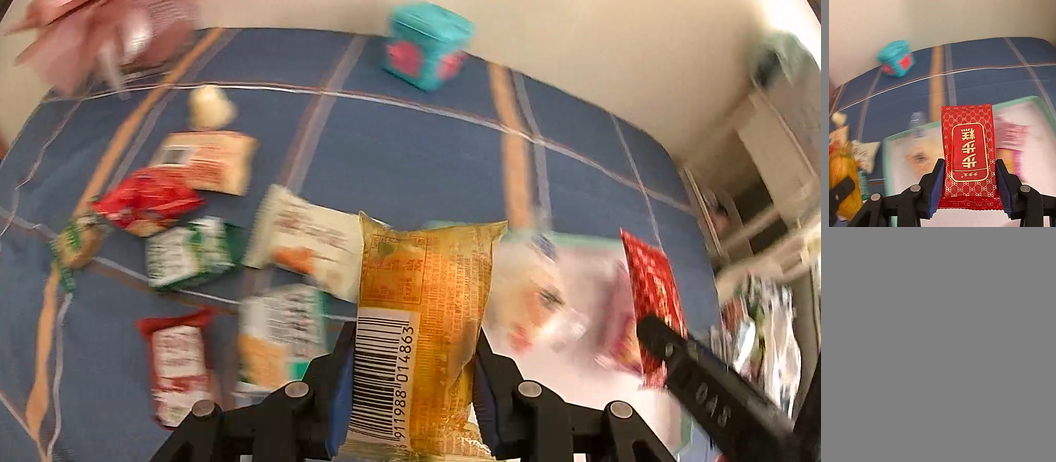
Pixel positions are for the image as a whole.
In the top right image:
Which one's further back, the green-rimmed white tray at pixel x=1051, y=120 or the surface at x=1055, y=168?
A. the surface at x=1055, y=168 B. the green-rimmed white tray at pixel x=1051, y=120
B
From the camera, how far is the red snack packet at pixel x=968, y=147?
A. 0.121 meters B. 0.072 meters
A
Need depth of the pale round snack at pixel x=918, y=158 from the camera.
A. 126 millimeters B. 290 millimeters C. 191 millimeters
C
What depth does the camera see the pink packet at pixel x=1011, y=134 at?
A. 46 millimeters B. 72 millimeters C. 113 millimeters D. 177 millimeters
D
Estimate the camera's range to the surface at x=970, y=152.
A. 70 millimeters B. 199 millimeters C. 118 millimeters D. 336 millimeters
C
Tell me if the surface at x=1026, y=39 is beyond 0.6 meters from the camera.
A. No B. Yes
A
